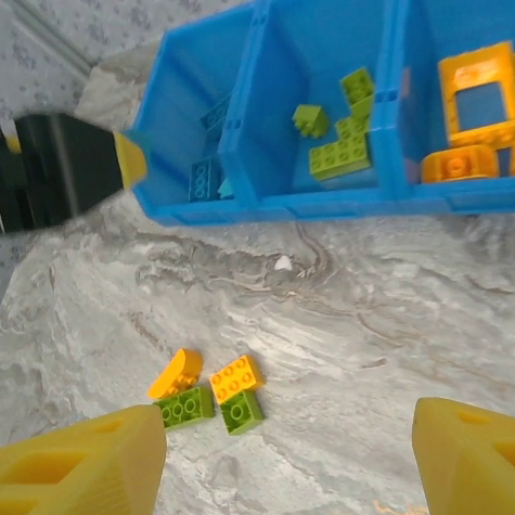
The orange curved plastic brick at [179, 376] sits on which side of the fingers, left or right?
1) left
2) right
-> 1
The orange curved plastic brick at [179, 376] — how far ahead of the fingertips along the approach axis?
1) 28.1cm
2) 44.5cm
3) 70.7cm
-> 1
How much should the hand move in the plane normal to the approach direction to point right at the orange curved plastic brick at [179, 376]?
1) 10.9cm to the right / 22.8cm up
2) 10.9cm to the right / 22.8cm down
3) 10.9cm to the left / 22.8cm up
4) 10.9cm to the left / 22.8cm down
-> 4
